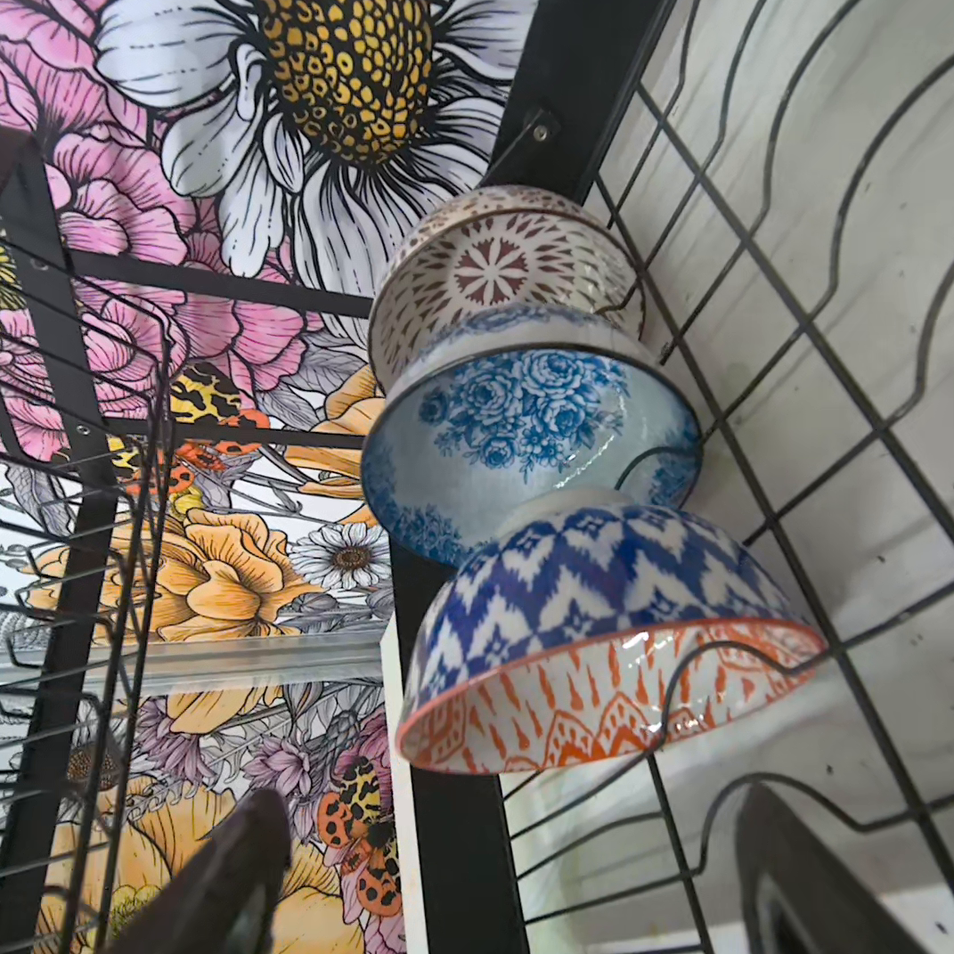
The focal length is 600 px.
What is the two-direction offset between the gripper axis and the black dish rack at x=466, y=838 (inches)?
left: 0.8 in; down: 8.4 in
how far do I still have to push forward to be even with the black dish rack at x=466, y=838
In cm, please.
about 14.2 cm
